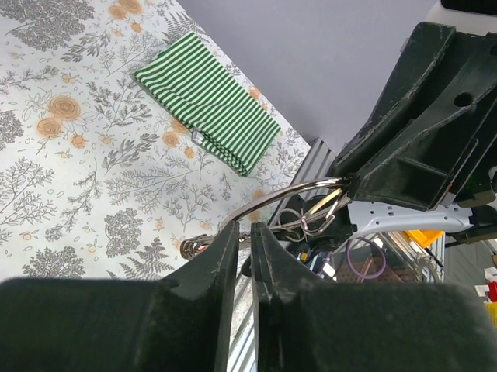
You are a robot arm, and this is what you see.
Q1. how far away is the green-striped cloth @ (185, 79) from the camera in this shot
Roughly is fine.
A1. 57 cm

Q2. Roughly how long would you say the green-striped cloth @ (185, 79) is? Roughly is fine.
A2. 27 cm

